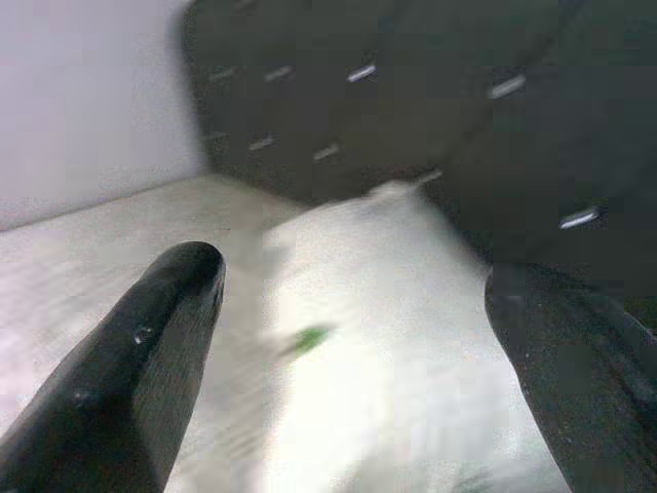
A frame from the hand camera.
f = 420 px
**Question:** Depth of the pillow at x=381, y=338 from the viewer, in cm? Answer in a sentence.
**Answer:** Along the camera's viewing axis, the pillow at x=381, y=338 is 43.2 centimeters out.

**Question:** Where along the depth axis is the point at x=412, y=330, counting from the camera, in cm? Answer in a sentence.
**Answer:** The point at x=412, y=330 sits 43.4 centimeters from the camera.

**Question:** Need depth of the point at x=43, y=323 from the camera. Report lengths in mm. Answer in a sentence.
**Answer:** Along the camera's viewing axis, the point at x=43, y=323 is 795 millimeters out.

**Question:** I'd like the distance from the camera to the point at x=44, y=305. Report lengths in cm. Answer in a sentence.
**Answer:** The distance between the lens and the point at x=44, y=305 is 84.9 centimeters.

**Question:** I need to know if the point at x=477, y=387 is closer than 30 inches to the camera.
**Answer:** Yep.

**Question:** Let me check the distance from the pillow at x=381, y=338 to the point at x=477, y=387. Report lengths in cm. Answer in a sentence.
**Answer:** In the real scene, the pillow at x=381, y=338 and the point at x=477, y=387 are separated by 10.3 centimeters, point to point.

